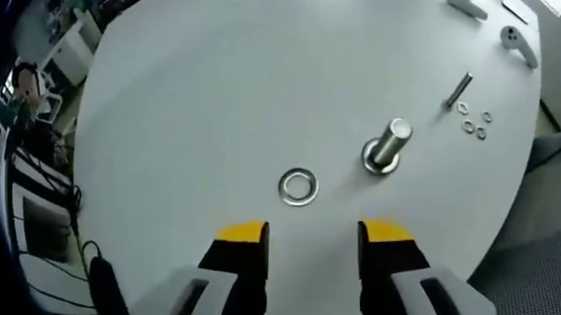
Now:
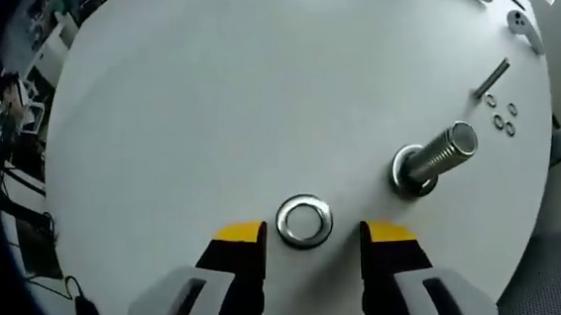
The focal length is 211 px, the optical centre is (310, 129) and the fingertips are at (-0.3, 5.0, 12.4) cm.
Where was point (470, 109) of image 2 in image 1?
[441, 116]
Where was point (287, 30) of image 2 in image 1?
[298, 50]
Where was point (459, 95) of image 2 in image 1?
[432, 104]
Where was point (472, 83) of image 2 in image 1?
[447, 94]
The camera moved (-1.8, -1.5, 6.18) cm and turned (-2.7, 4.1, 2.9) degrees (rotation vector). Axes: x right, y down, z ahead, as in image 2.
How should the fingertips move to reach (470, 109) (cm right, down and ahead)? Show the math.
Match in image 1: (441, 116)
Lens distortion: too large to triangulate
Depth by eye: about 16.5 cm
Right of the camera: about 16.0 cm
Down from the camera: about -2.0 cm
From the fingertips = (right, down, depth) - fingertips = (16.0, -2.0, 16.5) - (-0.3, 5.0, 12.4) = (16.3, -7.0, 4.1) cm
Is that point where the fingertips would close? no
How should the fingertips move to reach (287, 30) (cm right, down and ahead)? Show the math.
Match in image 1: (298, 50)
Lens distortion: small
Without the rotation = (298, 50) rotated by (2.7, -4.1, -2.9) degrees = (278, 39)
Parallax in x = 278 - 287 = -9 px, too small to triangulate
Depth by eye: about 20.5 cm
Right of the camera: about -2.3 cm
Down from the camera: about -10.6 cm
From the fingertips = (right, down, depth) - fingertips = (-2.3, -10.6, 20.5) - (-0.3, 5.0, 12.4) = (-2.0, -15.6, 8.1) cm
Is that point where the fingertips would close? no
